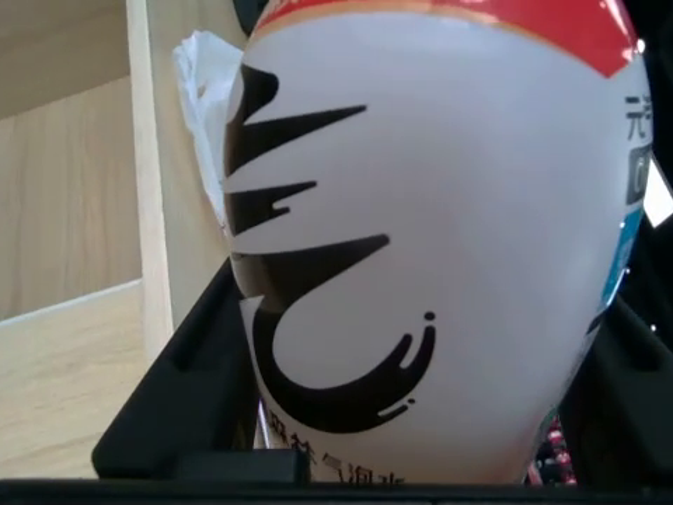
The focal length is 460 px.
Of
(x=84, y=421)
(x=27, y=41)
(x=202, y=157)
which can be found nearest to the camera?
(x=84, y=421)

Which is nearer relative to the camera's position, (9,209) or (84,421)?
(84,421)

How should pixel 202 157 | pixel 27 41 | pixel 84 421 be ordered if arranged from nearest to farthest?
pixel 84 421
pixel 202 157
pixel 27 41

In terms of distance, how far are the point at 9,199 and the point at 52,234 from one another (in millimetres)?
179

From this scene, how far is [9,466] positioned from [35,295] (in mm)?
749

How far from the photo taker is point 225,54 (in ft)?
1.416

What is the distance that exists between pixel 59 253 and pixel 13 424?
75.7cm

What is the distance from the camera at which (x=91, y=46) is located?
3.249 ft

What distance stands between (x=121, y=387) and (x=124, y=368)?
0.44 inches

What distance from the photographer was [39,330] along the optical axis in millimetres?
312

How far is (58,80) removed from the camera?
104.7 centimetres

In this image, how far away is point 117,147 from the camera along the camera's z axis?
102.9 cm

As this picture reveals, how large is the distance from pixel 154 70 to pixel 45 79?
2.835 feet

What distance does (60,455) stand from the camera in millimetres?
274

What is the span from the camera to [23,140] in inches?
44.38

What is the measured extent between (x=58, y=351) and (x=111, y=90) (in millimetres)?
977

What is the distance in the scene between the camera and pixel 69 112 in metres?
1.123

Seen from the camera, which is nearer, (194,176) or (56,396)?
(56,396)

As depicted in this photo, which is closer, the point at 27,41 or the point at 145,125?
the point at 145,125

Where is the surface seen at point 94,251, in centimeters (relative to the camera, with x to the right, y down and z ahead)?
(-47.3, -0.1, 93.0)

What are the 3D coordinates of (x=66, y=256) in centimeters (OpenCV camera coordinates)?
(-53.5, 0.7, 94.6)

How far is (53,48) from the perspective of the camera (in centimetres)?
97.9

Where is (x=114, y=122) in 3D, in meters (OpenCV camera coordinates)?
(-0.499, -0.293, 1.065)
